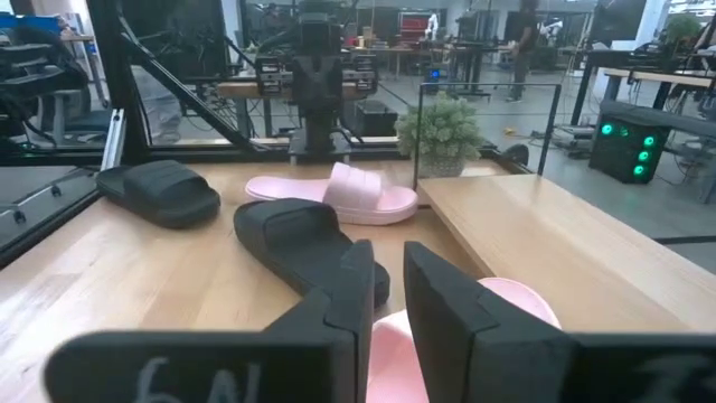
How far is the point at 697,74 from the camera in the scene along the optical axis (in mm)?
2719

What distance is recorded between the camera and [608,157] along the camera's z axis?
3.192 meters

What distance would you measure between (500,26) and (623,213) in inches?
111.78

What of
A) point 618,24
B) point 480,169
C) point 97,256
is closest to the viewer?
point 97,256

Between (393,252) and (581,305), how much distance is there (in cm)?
20.6

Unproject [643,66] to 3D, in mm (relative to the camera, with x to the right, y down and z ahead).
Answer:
(2555, -1192, 3211)

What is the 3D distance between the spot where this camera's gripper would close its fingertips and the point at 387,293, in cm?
23.5

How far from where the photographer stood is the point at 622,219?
95.82 inches

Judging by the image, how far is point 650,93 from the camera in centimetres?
322.7

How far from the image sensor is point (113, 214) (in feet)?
1.725

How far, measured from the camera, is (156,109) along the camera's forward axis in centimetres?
76.0

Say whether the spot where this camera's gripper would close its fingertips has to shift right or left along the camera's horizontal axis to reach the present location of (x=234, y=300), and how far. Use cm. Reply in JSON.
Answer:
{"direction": "left", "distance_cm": 13.4}

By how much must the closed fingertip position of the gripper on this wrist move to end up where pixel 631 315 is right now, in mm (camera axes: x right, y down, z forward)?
(202, 71, 170)

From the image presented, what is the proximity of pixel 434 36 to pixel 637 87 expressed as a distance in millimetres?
2227

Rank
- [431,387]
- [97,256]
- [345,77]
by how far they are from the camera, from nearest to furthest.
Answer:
[431,387] → [97,256] → [345,77]

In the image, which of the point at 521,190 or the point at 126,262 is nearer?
the point at 126,262

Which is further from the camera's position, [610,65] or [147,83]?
[610,65]

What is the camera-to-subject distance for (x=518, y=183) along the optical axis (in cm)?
53.2

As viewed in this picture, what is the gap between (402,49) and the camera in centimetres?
454.0

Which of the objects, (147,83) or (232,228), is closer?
(232,228)

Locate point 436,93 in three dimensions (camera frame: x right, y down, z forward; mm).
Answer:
(136, -185, 631)

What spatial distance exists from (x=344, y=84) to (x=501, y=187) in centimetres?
28.4

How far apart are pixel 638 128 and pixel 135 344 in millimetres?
3720

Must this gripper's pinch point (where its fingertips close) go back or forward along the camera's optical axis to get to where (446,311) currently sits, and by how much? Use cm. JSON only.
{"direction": "back", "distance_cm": 3.8}

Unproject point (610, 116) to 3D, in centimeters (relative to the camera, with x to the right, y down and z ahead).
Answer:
(222.6, -73.3, 317.6)

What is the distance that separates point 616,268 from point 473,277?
5.23 inches

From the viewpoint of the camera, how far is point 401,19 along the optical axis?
4.405 meters
